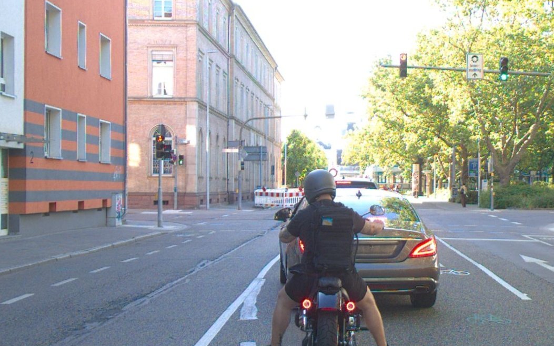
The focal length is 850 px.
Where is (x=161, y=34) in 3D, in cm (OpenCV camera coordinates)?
(-647, -745, 4922)

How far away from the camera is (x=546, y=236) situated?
2573 centimetres

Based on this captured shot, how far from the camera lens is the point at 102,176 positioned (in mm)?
29163

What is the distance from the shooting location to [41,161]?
23.7m

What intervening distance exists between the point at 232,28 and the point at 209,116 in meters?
13.9

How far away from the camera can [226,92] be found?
60616 millimetres

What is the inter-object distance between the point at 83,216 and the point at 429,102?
45001mm

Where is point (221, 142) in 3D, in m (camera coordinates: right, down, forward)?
(-3.68, -1.94, 58.02)

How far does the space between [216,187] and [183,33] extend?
10993 millimetres

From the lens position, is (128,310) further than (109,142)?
No

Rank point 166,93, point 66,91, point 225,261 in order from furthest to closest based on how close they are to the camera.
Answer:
point 166,93
point 66,91
point 225,261

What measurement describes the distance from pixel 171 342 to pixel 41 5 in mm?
17052

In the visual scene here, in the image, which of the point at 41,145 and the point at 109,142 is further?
the point at 109,142

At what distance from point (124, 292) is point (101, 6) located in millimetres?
18131

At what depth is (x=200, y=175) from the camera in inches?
2019

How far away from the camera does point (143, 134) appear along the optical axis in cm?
4927

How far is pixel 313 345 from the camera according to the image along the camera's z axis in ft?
20.3

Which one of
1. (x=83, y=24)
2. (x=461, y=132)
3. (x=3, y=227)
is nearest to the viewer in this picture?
(x=3, y=227)

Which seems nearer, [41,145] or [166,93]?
[41,145]

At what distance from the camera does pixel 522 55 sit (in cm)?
4795

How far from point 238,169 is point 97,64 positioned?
35.8m

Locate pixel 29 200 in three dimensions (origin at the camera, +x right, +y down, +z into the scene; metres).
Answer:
(-6.35, 0.69, 22.78)

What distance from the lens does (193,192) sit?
4882 cm
